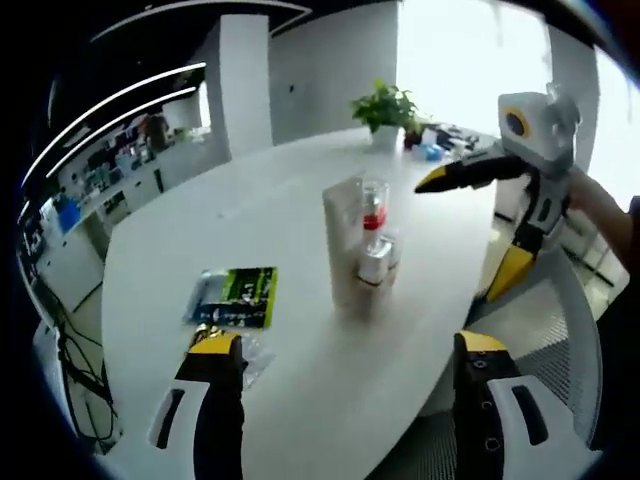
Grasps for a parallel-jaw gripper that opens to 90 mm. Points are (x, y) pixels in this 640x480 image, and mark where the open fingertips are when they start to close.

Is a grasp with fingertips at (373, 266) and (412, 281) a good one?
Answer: No

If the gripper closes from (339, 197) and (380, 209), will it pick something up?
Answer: Yes

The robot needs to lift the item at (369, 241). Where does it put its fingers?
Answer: [[318, 216], [403, 222]]

